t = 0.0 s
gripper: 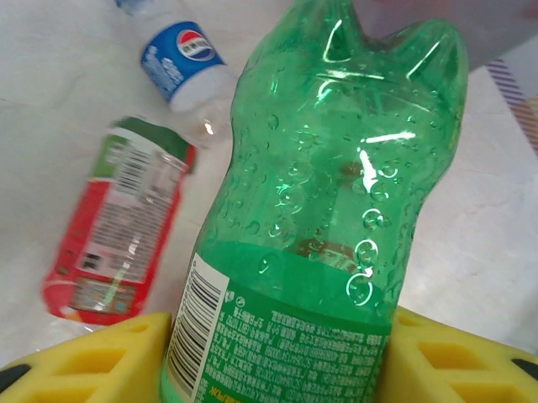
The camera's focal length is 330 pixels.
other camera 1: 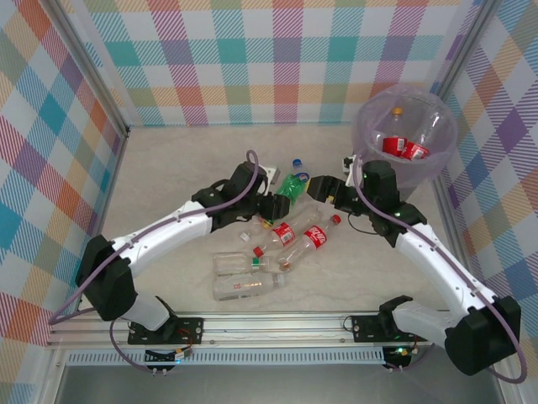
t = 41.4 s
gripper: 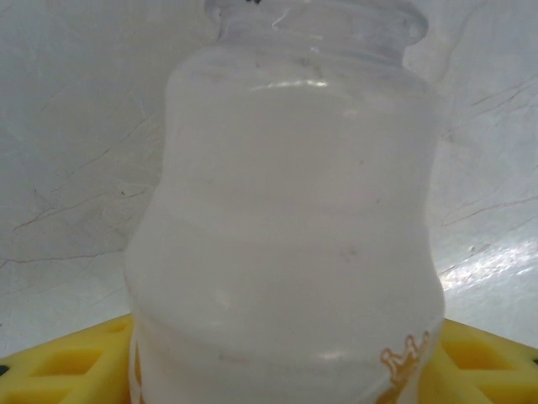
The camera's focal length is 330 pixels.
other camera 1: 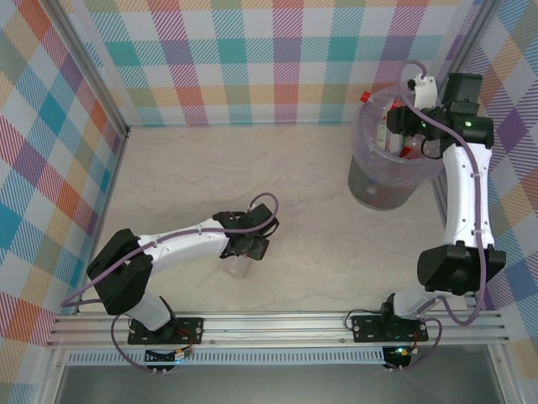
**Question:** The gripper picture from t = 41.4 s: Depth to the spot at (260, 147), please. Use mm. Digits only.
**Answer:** 132

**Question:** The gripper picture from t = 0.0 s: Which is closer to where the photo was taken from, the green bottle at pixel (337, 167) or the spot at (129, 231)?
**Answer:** green bottle at pixel (337, 167)

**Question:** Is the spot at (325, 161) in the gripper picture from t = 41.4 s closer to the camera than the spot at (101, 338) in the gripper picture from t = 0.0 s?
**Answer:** No.

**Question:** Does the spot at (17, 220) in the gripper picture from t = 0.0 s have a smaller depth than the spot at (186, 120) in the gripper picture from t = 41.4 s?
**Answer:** No.

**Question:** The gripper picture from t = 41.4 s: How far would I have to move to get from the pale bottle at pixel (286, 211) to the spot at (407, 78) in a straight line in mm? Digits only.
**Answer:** 70

